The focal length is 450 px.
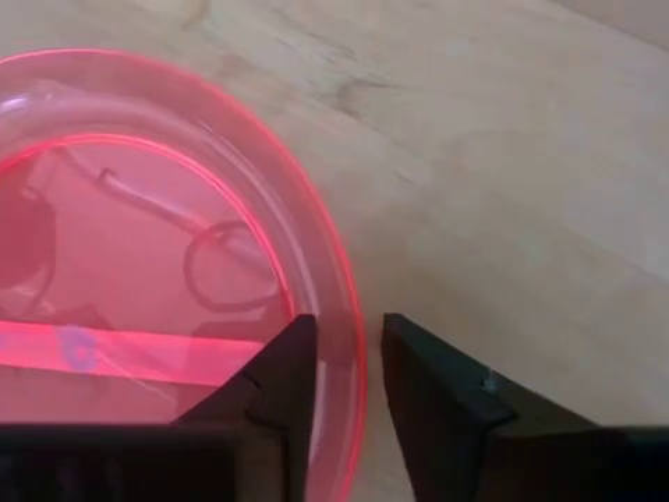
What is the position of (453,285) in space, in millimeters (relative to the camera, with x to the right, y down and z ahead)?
(29, 8, 114)

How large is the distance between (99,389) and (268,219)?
0.07m

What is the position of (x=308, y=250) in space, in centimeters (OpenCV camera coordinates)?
(-0.7, 0.0, 11.8)

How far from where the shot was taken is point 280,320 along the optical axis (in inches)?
4.59

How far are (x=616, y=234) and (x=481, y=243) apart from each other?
3.1cm

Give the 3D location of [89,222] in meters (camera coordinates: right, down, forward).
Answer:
(-0.070, -0.008, 0.124)

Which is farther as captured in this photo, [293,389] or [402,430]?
[402,430]

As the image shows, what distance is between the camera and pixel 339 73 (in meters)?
0.12

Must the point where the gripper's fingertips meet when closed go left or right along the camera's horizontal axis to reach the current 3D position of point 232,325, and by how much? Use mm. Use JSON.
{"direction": "left", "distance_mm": 30}

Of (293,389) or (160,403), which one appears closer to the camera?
(293,389)

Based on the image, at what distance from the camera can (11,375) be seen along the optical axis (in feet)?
0.41

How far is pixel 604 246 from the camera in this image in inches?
4.37

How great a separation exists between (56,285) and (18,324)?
0.02 meters

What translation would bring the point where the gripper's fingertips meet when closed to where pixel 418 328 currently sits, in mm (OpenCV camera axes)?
(15, -3, -12)

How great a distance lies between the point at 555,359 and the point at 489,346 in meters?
0.01

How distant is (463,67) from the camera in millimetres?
117

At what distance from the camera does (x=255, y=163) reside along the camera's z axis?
120mm

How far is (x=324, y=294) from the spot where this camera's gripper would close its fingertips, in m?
0.01

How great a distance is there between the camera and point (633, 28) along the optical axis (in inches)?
4.48

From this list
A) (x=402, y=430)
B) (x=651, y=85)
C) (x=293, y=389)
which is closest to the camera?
(x=293, y=389)

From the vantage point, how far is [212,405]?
6.2cm

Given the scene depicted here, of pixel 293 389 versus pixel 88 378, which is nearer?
pixel 293 389

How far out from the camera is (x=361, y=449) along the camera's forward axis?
0.11 meters

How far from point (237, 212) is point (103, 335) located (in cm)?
5.2

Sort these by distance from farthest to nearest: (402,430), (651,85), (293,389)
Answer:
(651,85)
(402,430)
(293,389)

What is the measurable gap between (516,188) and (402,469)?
0.244 ft

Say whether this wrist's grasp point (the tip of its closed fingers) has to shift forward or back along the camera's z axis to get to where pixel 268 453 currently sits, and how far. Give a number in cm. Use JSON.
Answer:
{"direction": "back", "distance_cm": 6.4}
